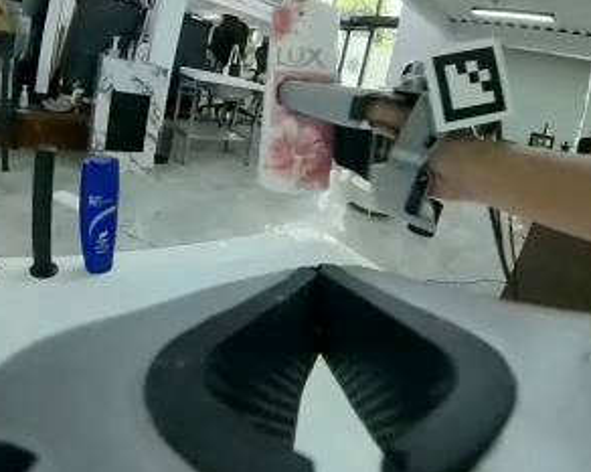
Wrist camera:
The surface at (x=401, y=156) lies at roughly 22.2 cm from the camera.
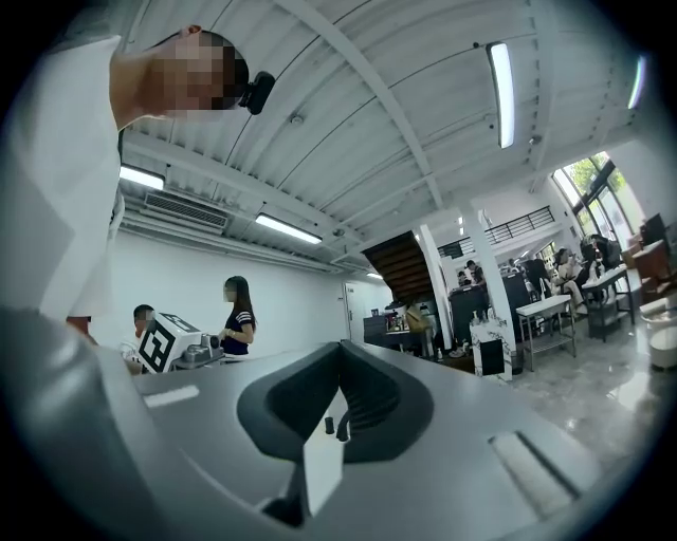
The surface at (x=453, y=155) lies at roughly 160.9 cm from the camera.
